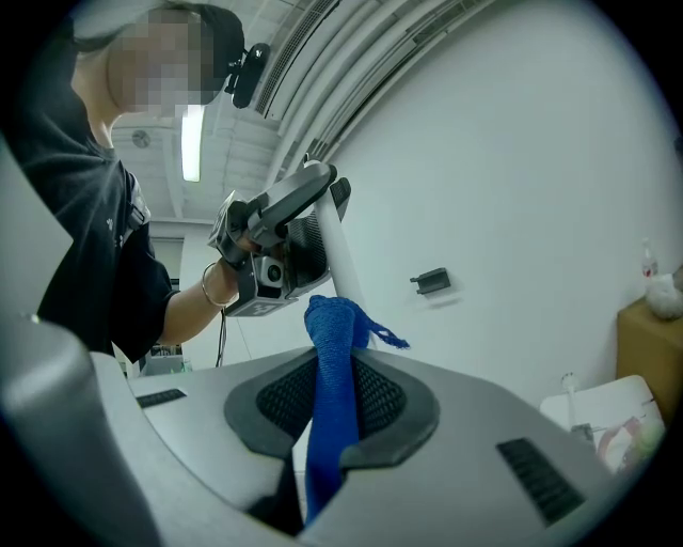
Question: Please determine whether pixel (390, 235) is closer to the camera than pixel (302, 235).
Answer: no

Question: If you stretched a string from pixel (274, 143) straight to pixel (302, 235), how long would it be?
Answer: 201.9 cm

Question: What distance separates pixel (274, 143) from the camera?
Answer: 150.4 cm

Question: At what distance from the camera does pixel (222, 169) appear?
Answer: 156.3 cm

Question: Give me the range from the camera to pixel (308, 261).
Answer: 19.4 cm

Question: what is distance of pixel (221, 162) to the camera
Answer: 147.8 cm

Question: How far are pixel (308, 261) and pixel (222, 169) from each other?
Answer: 230.8 cm

